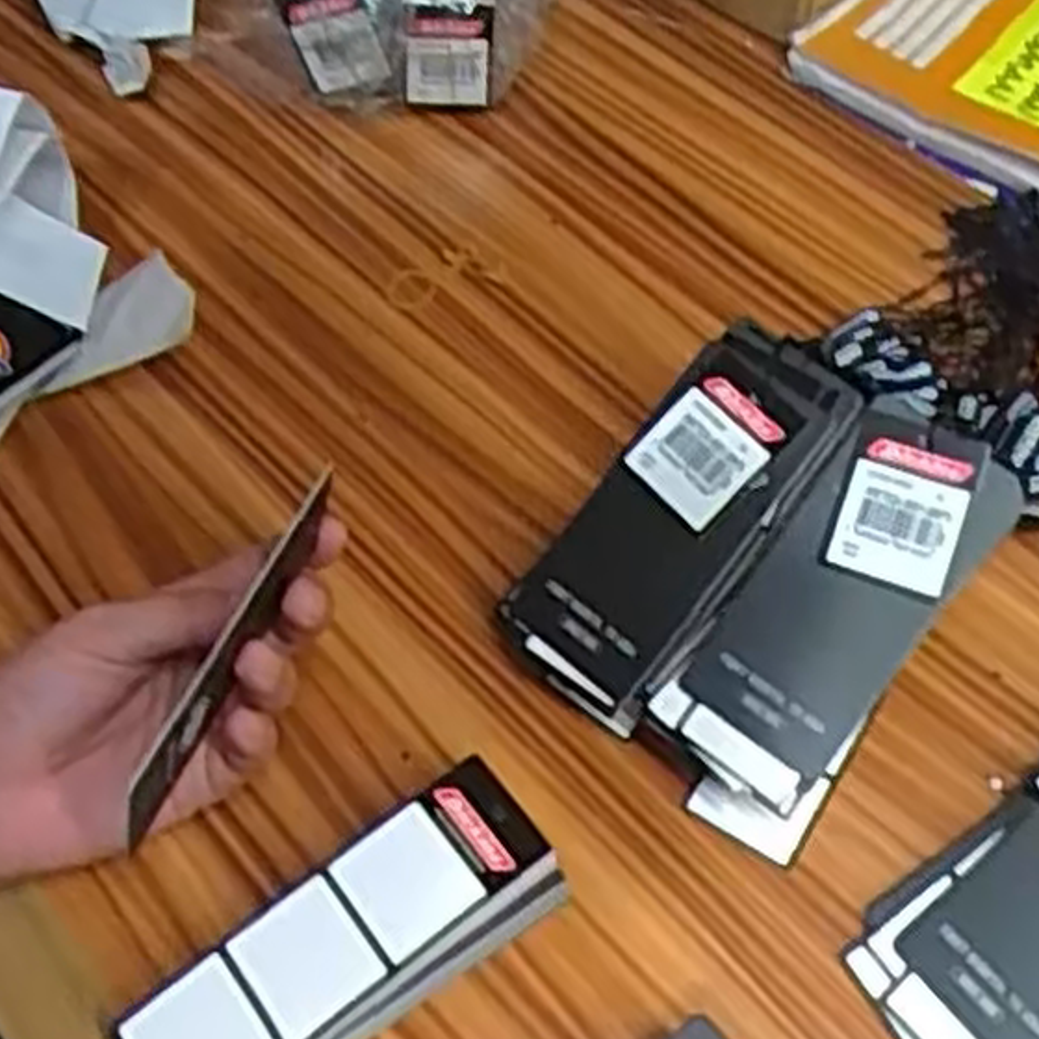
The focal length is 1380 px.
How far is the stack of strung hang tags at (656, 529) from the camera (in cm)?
43.7
